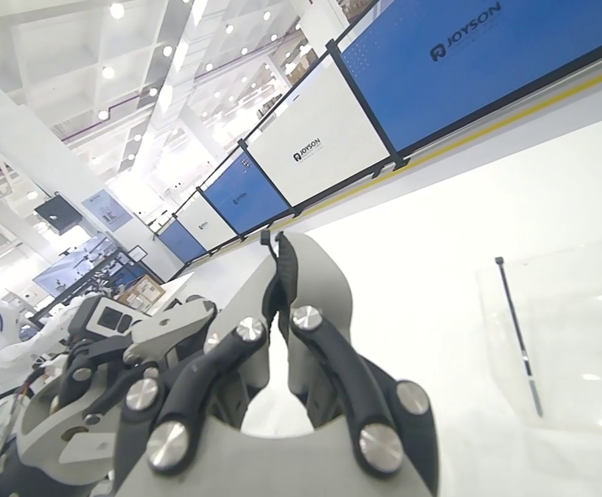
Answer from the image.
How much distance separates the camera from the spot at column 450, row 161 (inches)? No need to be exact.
The depth is 73 in.

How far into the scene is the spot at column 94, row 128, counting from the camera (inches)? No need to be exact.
Roughly 180 in from the viewpoint.

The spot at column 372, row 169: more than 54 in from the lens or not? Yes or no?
Yes

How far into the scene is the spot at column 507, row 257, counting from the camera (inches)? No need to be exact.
About 10 in.

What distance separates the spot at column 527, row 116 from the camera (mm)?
About 1688 mm from the camera.

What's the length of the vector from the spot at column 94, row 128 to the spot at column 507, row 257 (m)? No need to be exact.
Just about 6.02 m.

